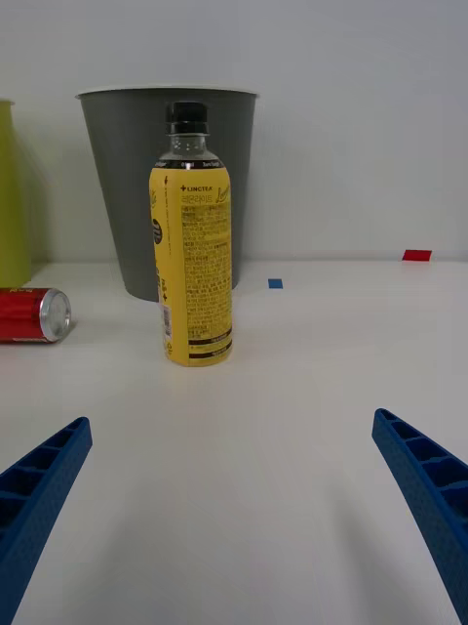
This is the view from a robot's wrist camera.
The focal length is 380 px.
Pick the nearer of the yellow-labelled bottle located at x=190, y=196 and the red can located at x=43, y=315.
the yellow-labelled bottle

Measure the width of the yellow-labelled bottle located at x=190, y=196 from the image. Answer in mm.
59 millimetres

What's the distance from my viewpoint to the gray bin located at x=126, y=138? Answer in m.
0.382 metres

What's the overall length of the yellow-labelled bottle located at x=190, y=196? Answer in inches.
8.0 inches

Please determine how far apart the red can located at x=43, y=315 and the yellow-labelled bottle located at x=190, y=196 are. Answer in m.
0.186 metres

